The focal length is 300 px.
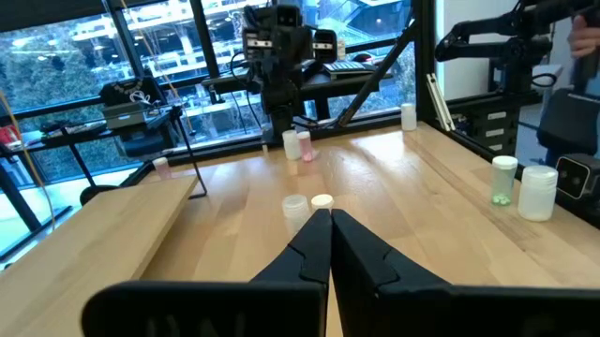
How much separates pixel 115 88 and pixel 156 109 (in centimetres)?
43.7

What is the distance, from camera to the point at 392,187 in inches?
19.45

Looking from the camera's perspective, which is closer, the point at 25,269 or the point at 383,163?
the point at 25,269

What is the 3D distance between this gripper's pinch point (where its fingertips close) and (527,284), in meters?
0.283

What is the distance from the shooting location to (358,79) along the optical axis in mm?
1093

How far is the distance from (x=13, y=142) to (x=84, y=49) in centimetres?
128.3

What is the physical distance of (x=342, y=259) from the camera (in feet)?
0.272

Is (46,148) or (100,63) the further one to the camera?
(100,63)

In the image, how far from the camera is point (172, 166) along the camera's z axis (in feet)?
2.569

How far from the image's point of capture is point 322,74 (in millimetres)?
1221

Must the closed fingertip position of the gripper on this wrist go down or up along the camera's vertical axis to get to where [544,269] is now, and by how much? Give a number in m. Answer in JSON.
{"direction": "down", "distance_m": 0.078}

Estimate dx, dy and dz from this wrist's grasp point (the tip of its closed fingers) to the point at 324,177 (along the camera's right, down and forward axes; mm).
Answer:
(32, -8, 468)

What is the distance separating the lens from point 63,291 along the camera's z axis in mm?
328

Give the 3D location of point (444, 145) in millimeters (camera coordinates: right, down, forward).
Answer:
(287, -52, 611)

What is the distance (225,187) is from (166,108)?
1883mm

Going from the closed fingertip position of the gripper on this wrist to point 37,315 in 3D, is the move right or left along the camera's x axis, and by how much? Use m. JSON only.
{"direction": "left", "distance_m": 0.274}

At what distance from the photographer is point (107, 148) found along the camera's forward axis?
3.018 meters

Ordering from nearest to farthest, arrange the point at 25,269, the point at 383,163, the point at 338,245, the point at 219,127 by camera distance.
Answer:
1. the point at 338,245
2. the point at 25,269
3. the point at 383,163
4. the point at 219,127

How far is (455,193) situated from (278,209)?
0.890ft

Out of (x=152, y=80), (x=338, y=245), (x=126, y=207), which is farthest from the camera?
(x=152, y=80)

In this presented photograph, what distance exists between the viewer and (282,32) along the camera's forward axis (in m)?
0.541

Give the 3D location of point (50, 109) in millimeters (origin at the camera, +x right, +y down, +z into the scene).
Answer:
(-2389, -581, 2838)

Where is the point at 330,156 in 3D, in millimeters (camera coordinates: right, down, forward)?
(61, -32, 669)

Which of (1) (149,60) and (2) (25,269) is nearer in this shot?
(2) (25,269)

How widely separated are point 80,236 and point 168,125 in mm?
1852

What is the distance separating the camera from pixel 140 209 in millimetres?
481

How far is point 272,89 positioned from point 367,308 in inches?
26.63
